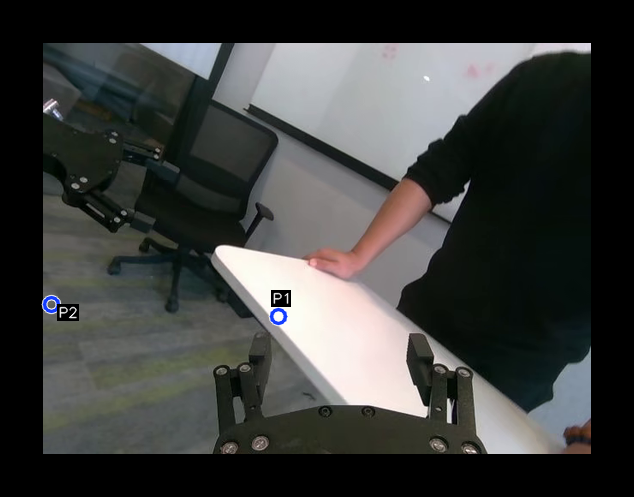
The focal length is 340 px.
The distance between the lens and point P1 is 1.4ft.
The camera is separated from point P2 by 4.3ft.
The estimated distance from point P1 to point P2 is 4.4ft.
